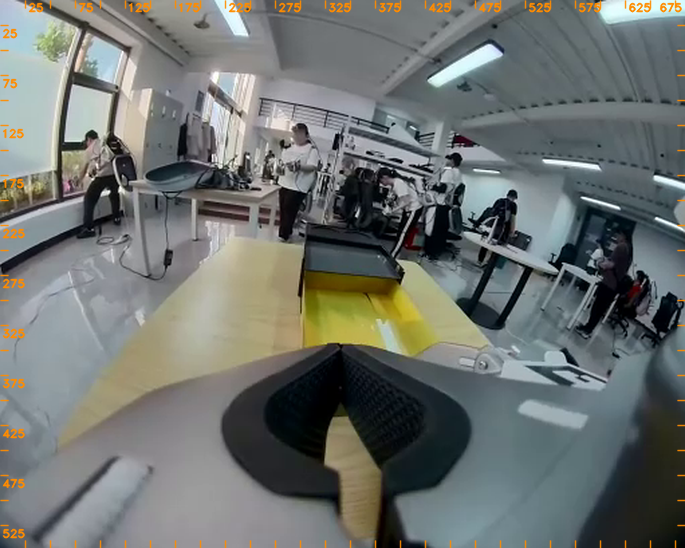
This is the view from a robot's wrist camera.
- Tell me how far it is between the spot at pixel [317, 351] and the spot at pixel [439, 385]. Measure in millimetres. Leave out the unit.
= 62
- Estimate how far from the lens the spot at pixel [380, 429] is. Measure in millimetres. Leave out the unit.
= 84
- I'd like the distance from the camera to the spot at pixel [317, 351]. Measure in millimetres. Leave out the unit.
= 107
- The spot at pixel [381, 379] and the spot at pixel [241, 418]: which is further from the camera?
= spot at pixel [381, 379]
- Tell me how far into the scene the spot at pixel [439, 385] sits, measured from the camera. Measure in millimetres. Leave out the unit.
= 73
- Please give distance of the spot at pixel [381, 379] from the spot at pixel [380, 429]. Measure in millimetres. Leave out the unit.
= 26
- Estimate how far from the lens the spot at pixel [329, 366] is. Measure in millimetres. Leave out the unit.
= 103
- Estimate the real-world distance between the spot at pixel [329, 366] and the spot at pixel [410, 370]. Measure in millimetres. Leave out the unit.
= 41
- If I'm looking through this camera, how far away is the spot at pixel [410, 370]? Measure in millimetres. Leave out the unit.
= 88
